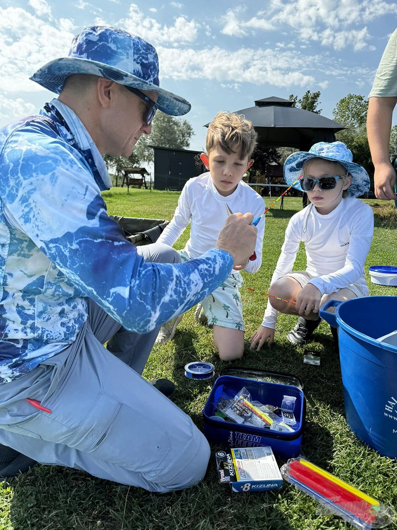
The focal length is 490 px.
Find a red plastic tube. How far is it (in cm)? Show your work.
Location: (333, 492)
Edges: (289, 465), (375, 518)
Span in the image = sqrt((375 - 289)^2 + (518 - 465)^2) = 101 px
Physical span: about 21.3 cm
Distance = focal length * physical span / span in the image = 490 * 21.3 / 101 = 103.3 cm
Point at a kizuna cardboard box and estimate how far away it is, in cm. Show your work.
Location: (249, 469)
Edges: (216, 463), (280, 474)
Span in the image = sqrt((280 - 216)^2 + (474 - 463)^2) = 65 px
Physical span: about 14.4 cm
Distance = focal length * physical span / span in the image = 490 * 14.4 / 65 = 108.6 cm
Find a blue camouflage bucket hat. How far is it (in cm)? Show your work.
Location: (111, 66)
Edges: (47, 62), (190, 105)
Span in the image = sqrt((190 - 47)^2 + (105 - 62)^2) = 149 px
Physical span: about 29.0 cm
Distance = focal length * physical span / span in the image = 490 * 29.0 / 149 = 95.4 cm
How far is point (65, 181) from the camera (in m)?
0.826
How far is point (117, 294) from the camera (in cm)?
83.9
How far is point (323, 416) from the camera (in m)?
1.304
